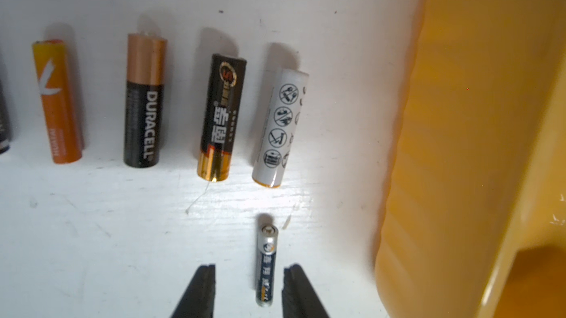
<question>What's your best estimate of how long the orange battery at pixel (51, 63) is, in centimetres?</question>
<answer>4.3 centimetres</answer>
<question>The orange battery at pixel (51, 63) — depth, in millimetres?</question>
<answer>96 millimetres</answer>
